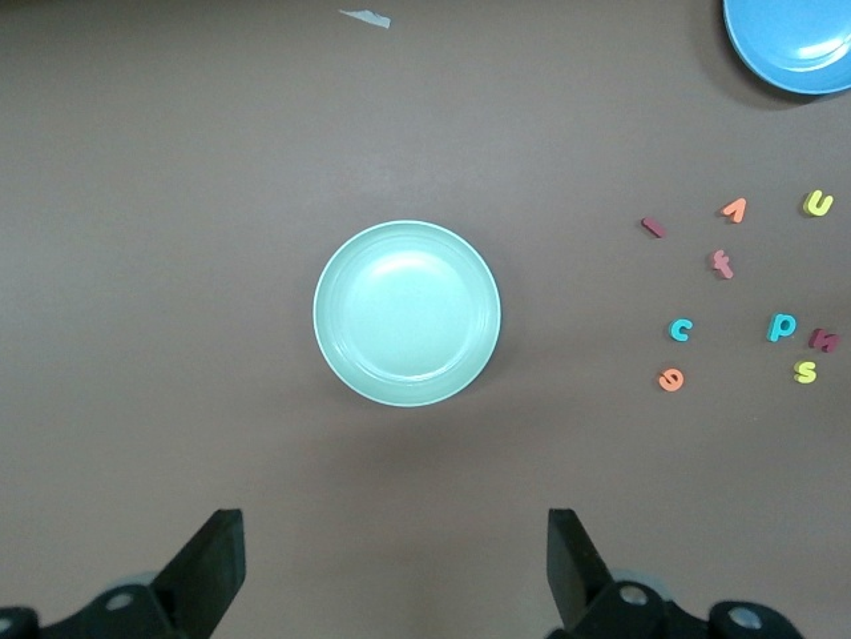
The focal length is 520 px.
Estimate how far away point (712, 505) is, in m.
0.598
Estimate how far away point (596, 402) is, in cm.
58.1
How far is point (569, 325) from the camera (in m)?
0.570
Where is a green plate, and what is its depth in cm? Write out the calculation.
Pixel: (406, 302)
Edge pixels: (314, 314), (500, 314)
Apparent size = 500 - 314 = 186 px
Real size ≈ 19.6 cm
Distance from the camera = focal length * real size / apparent size = 520 * 19.6 / 186 = 54.8 cm
